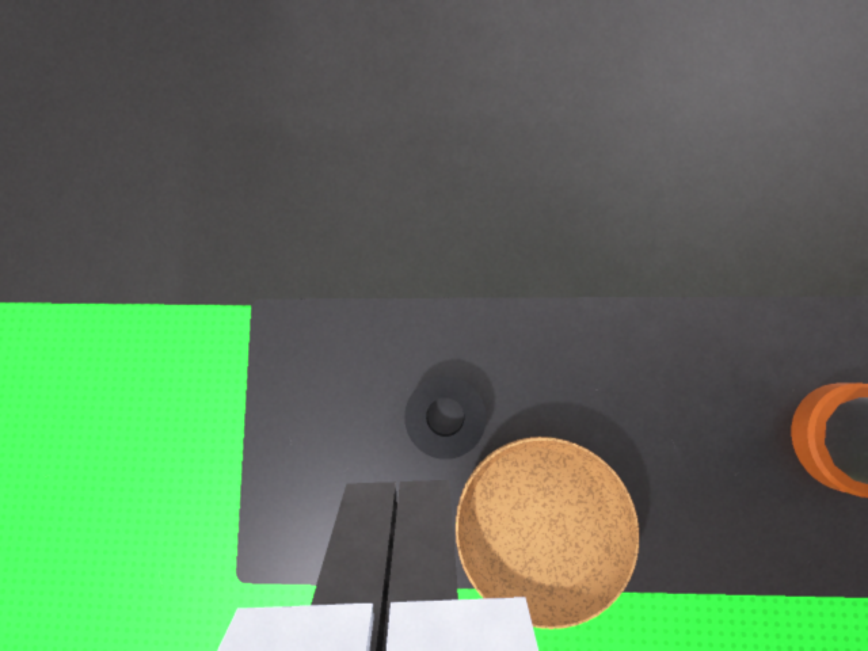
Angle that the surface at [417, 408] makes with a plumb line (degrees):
90
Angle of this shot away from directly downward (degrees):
8
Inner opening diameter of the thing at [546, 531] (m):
0.135
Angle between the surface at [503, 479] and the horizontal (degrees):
0
